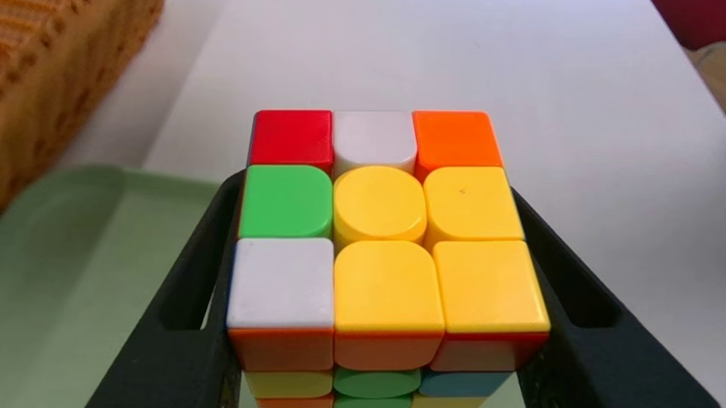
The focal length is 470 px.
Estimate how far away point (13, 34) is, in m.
0.31
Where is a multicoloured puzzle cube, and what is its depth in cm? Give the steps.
Location: (389, 315)
Edge pixels: (234, 264), (532, 264)
Span in the image = 532 - 234 = 298 px
True span ≈ 5.7 cm
Distance = focal length * true span / span in the image = 470 * 5.7 / 298 = 9.0 cm
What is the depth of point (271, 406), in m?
0.12
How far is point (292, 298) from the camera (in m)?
0.09
